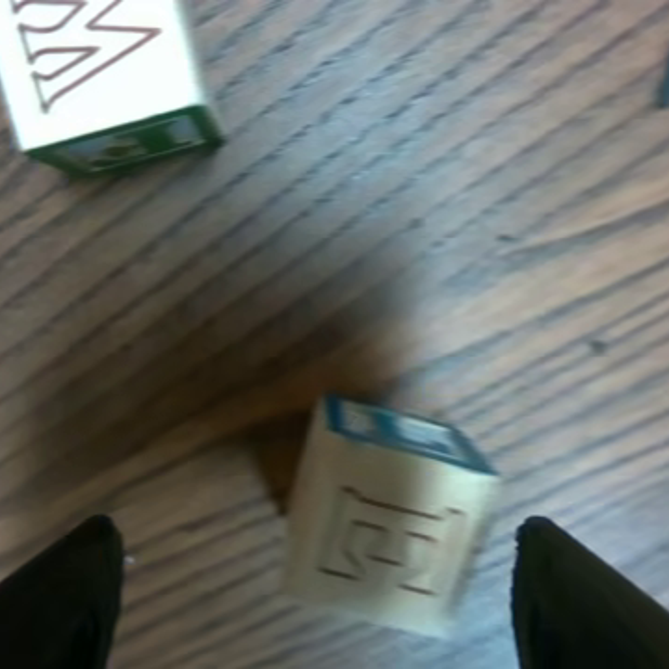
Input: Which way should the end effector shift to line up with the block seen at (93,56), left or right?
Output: Left, no doubt.
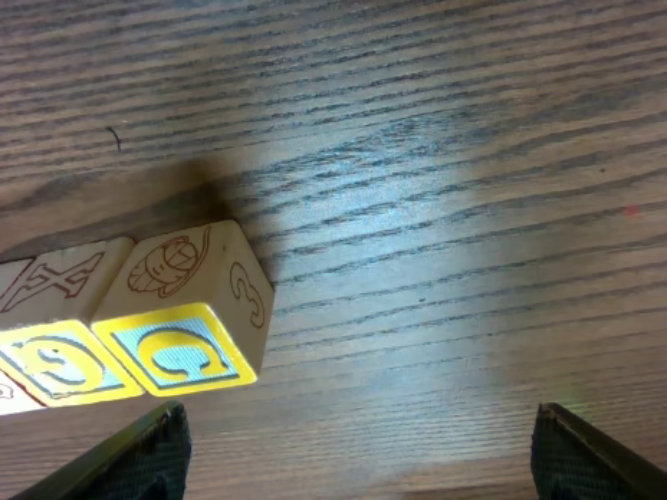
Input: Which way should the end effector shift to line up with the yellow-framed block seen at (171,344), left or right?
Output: Left, no doubt.
